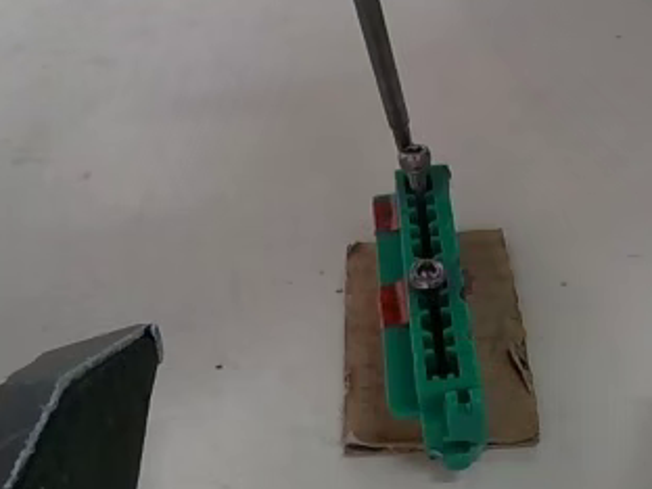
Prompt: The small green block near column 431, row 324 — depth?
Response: 116 millimetres

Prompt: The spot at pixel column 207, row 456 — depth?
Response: 120 millimetres

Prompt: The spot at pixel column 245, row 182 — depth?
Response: 160 millimetres

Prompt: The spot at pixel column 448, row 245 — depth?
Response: 118 millimetres

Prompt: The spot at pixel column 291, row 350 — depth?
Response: 131 millimetres

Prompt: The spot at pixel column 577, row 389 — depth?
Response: 117 millimetres

